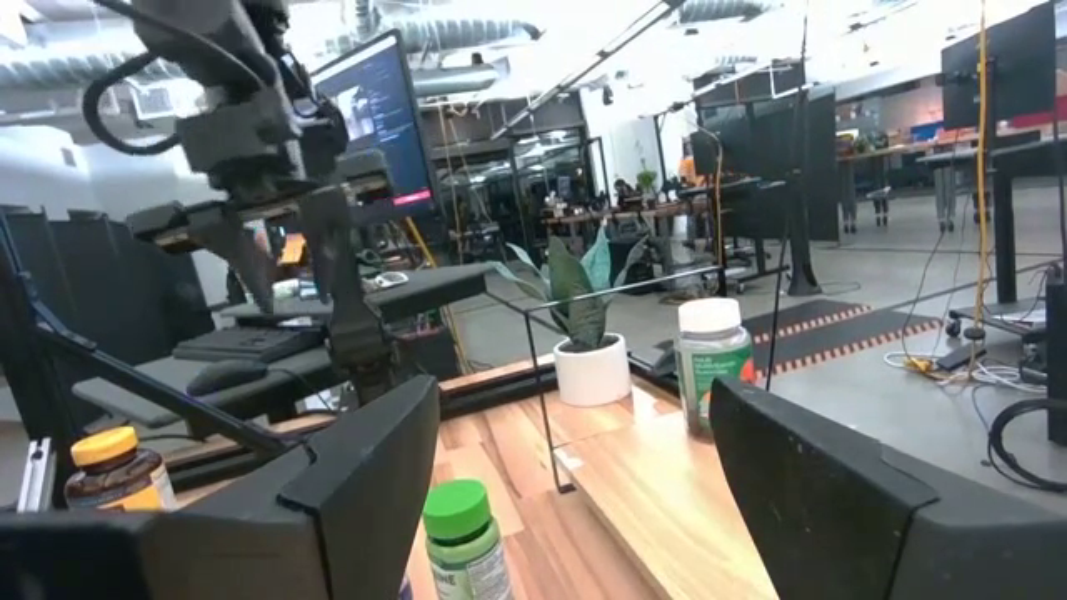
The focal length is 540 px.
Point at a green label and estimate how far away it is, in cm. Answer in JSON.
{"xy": [712, 360], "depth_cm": 44.4}
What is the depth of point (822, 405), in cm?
233.4
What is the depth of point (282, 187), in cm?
38.8
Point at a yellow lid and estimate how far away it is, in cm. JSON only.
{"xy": [112, 442], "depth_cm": 45.7}
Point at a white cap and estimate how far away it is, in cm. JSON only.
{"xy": [709, 315], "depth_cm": 44.6}
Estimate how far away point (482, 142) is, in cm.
485.4
